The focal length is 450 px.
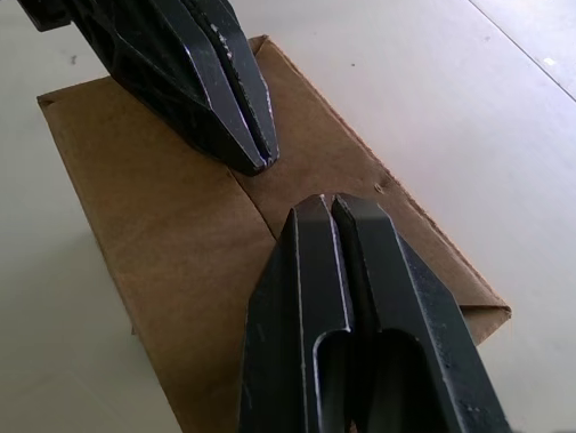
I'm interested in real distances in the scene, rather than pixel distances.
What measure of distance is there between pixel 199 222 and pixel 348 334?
0.179ft

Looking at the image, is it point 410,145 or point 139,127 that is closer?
point 139,127

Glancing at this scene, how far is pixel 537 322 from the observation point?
155 millimetres

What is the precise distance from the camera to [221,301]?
3.73 inches

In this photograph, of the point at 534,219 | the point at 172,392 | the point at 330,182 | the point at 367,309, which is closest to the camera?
the point at 367,309

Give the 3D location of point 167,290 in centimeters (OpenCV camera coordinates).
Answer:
(-2.6, 1.6, 9.6)

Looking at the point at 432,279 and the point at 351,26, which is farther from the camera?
the point at 351,26

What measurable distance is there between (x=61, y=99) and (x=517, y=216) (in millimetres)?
169

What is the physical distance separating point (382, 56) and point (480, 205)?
0.093m

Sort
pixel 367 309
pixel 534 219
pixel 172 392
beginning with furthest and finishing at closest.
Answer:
pixel 534 219
pixel 172 392
pixel 367 309

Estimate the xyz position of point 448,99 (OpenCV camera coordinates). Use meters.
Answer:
(0.078, -0.056, 0.212)

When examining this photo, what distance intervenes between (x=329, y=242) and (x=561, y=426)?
0.112m

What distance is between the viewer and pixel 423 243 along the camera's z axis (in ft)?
0.340

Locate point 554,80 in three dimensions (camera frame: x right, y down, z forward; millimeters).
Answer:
(140, -71, 226)

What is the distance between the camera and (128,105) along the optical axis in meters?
0.118

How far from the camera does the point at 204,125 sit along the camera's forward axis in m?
0.103

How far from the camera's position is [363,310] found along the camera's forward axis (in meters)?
0.065

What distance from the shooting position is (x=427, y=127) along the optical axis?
0.201m

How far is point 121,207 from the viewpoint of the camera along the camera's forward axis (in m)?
0.107

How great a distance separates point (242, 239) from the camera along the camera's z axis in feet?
0.340

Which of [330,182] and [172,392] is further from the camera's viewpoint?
[330,182]

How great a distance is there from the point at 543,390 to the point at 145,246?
130 millimetres

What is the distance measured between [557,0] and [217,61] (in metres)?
0.262
